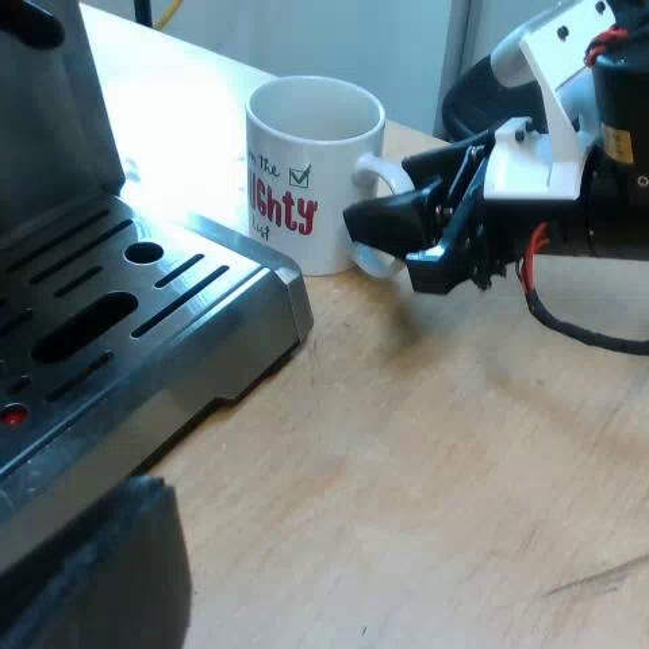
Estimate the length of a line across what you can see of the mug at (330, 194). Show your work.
Real size ≈ 12.0 cm
Endpoints: (328, 77), (332, 273)
Size in the image = sqrt((332 - 328)^2 + (273 - 77)^2) = 196 px
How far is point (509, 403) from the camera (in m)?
0.447
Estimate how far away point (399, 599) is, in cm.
35.1
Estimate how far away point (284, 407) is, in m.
0.425
